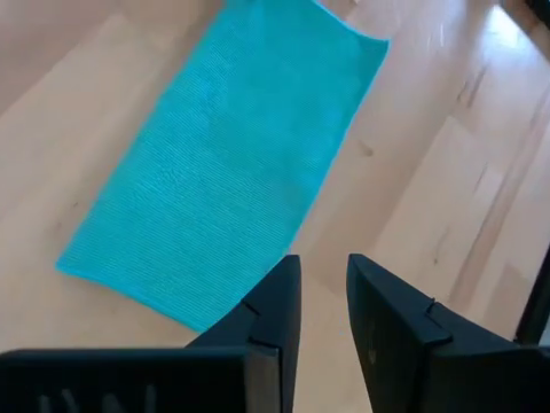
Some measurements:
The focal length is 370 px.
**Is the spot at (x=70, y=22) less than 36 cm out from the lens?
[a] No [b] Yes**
b

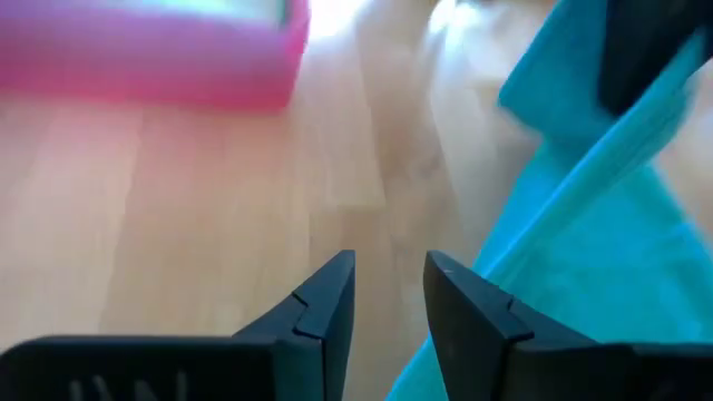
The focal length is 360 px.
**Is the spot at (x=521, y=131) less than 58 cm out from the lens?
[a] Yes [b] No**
a

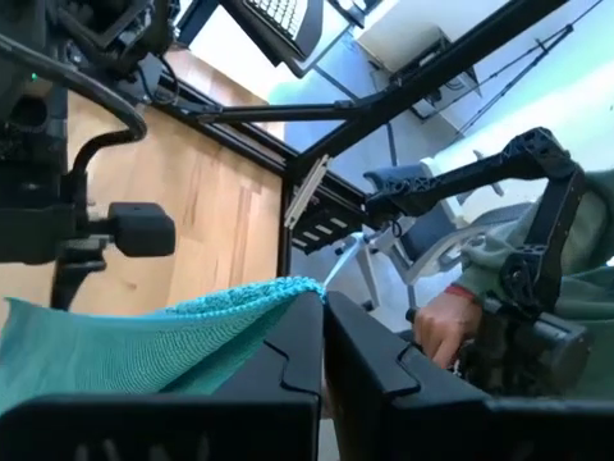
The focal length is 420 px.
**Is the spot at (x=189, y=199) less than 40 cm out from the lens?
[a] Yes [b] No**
b

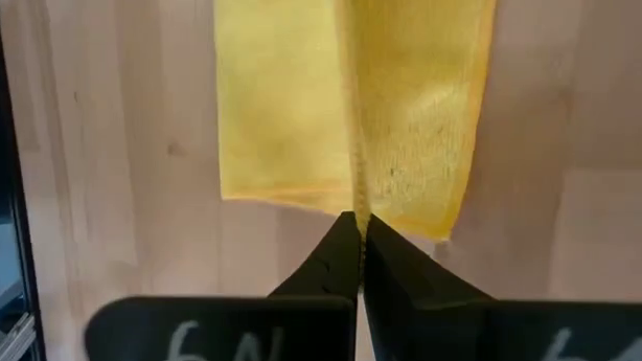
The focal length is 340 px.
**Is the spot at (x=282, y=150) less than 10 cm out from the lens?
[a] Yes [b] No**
b

